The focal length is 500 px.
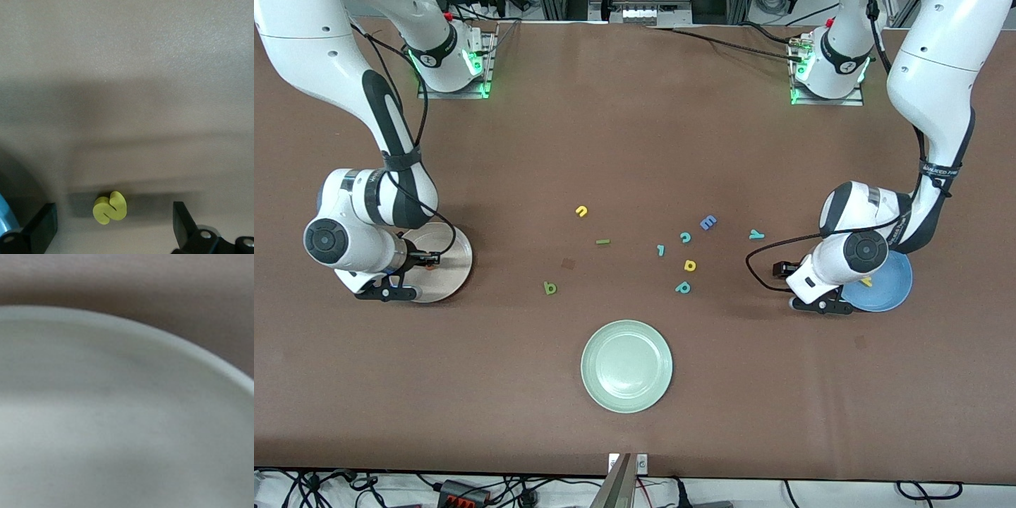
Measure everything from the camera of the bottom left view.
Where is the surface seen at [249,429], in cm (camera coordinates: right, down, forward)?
(3.4, 1.4, 14.3)

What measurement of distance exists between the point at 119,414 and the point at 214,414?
2.7cm

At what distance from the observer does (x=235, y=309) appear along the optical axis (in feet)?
0.50

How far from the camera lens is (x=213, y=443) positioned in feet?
0.49

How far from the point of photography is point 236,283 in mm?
150

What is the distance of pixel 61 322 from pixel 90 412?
0.03 metres

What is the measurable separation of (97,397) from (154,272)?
3.8cm

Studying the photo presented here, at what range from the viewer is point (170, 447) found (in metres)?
0.15

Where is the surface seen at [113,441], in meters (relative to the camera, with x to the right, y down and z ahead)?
(-0.004, 0.018, 0.151)

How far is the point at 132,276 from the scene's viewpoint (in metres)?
0.15

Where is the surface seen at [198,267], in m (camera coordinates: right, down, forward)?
(0.020, -0.031, 0.148)

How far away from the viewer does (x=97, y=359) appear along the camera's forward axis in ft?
0.46

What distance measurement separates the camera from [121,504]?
0.508ft

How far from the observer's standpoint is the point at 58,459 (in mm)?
150

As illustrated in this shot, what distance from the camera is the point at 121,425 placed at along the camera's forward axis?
0.15 metres

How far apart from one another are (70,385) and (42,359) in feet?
0.04

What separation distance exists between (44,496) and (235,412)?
63 millimetres

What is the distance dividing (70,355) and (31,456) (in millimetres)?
34
